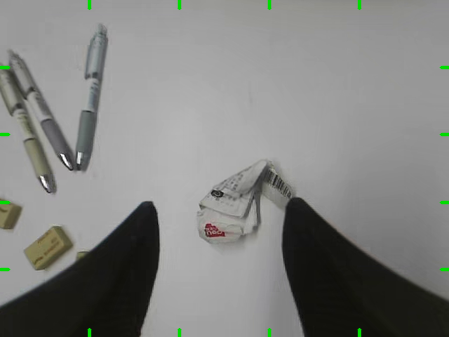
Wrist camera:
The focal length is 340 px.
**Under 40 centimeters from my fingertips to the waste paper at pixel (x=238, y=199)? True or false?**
True

